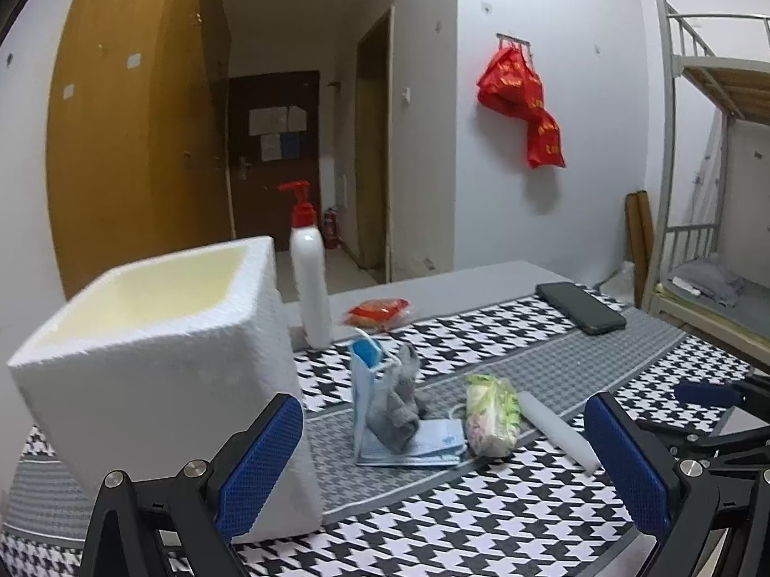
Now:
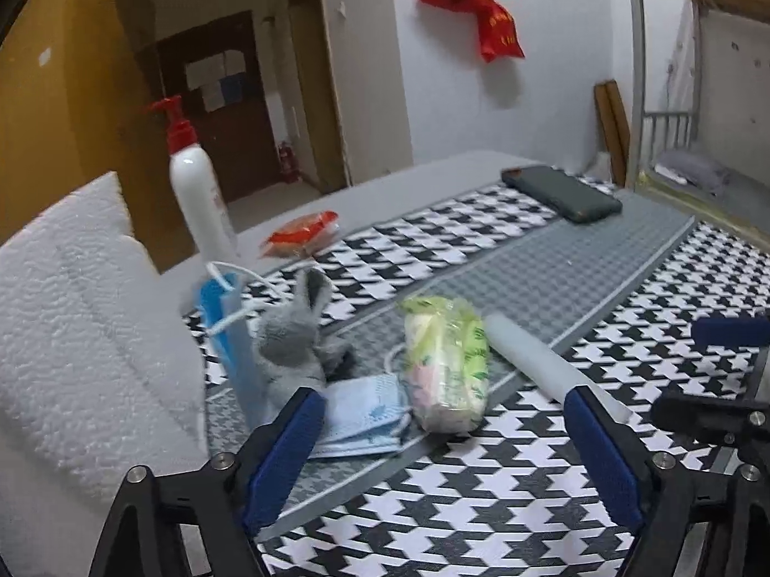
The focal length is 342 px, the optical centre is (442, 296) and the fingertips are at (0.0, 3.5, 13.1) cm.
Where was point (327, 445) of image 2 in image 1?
[409, 457]
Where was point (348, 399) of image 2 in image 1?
[428, 431]
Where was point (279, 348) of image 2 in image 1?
[402, 390]
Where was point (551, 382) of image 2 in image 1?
[557, 437]
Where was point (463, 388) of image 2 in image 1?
[505, 429]
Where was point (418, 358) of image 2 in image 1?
[477, 410]
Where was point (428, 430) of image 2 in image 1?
[479, 454]
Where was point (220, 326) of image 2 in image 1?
[371, 371]
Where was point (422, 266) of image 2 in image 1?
[474, 354]
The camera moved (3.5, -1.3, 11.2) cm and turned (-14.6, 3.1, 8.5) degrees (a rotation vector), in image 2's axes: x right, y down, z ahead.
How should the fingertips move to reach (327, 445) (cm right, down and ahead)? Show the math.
In image 1: (409, 457)
Lens distortion: too large to triangulate
Depth ≈ 15.8 cm
Right of the camera ≈ -6.0 cm
Down from the camera ≈ 7.7 cm
Offset = (right, down, depth) - fingertips = (-6.0, 7.7, 15.8) - (0.0, 3.5, 13.1) = (-6.0, 4.2, 2.7) cm
Between the fingers? no
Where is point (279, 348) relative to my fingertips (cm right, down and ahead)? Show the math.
In image 1: (402, 390)
Lens distortion: too large to triangulate
Depth ≈ 13.6 cm
Right of the camera ≈ -7.1 cm
Down from the camera ≈ 2.3 cm
Offset = (right, down, depth) - fingertips = (-7.1, 2.3, 13.6) - (0.0, 3.5, 13.1) = (-7.1, -1.2, 0.5) cm
Between the fingers? no
